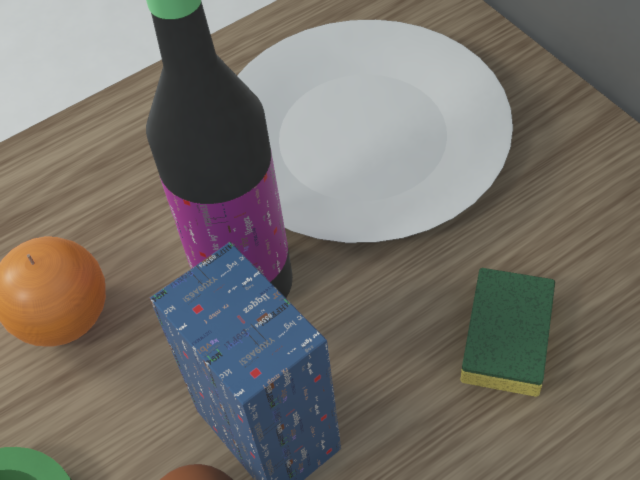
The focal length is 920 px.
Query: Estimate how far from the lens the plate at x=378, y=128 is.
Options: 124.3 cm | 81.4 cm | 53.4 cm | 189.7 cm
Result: 81.4 cm
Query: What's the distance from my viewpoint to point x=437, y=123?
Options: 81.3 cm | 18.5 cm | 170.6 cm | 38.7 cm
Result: 81.3 cm
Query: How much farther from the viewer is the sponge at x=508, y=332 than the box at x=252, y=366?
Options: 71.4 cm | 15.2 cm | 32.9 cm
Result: 15.2 cm
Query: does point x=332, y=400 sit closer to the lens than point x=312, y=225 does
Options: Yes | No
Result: Yes
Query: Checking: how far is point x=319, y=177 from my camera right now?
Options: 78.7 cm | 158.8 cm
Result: 78.7 cm
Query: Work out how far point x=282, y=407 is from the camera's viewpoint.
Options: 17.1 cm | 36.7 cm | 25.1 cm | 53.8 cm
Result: 53.8 cm
